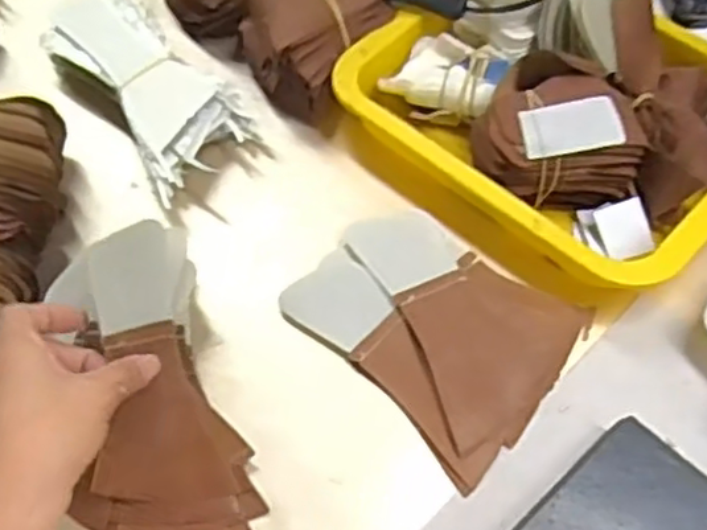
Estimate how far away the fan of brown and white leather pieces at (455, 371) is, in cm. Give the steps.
Endpoints: (346, 229), (533, 417)
True span ≈ 15.9 cm
Apparent span = √((533 − 346)² + (417 − 229)²) = 265 px
Focal length ≈ 850 px
Distance = focal length × true span / apparent span = 850 × 15.9 / 265 = 51.0 cm
